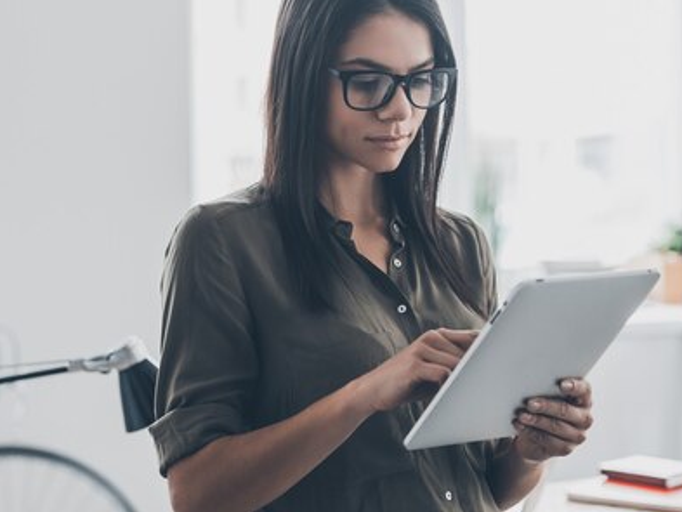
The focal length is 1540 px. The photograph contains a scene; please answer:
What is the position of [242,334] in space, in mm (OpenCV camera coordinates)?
(-99, 78, 1542)

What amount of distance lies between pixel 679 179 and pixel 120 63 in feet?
6.11

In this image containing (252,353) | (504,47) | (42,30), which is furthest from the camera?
(504,47)

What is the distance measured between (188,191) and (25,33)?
0.55m

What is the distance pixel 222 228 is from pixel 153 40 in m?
2.29

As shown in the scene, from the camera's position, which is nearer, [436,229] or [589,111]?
[436,229]

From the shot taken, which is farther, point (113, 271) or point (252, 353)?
point (113, 271)

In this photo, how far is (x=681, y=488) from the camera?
266 cm

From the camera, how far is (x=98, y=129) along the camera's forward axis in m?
3.74

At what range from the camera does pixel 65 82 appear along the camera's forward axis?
3.71 meters

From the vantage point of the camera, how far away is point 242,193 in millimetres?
1659

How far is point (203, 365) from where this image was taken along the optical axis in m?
1.53

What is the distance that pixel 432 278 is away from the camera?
1.71 meters

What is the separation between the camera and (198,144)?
13.6 feet

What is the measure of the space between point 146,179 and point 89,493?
0.80m

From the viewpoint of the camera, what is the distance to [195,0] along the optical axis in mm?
4194

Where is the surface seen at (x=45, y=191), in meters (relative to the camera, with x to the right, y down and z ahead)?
(-0.71, -0.16, 3.70)

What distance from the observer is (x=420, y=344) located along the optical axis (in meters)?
1.46

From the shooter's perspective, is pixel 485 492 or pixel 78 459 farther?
pixel 78 459

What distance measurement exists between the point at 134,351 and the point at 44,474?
1.96 meters

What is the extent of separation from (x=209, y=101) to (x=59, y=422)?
101 cm

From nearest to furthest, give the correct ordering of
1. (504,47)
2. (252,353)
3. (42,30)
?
(252,353), (42,30), (504,47)

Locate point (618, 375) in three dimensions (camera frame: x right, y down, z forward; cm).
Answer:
(78, 34, 436)
